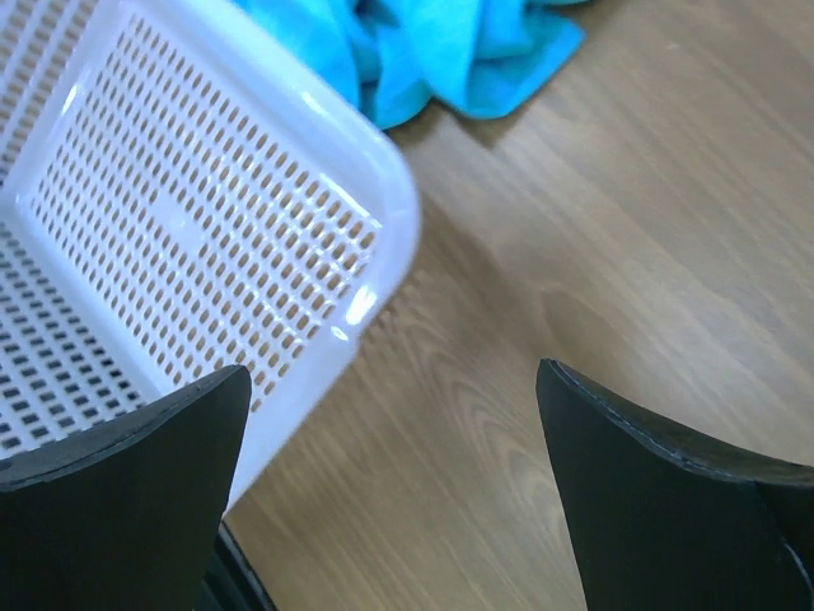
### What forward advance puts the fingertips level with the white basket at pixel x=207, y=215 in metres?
About 0.177 m.

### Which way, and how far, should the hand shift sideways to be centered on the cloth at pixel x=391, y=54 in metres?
0.003 m left.

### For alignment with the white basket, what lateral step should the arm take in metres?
0.126 m left.

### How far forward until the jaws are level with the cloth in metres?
About 0.171 m.

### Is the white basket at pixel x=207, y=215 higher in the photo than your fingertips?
Yes.

